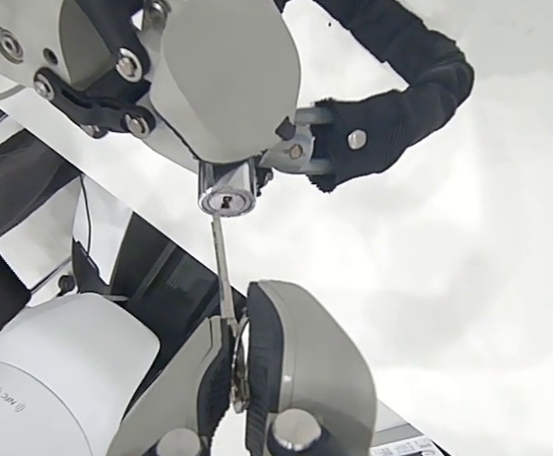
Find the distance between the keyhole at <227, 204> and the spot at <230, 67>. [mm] 40
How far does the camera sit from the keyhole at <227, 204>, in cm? 15.5
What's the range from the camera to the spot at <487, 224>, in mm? 402
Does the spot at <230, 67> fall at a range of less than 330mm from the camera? yep
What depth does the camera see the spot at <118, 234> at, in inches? 38.0
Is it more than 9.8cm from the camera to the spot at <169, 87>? yep
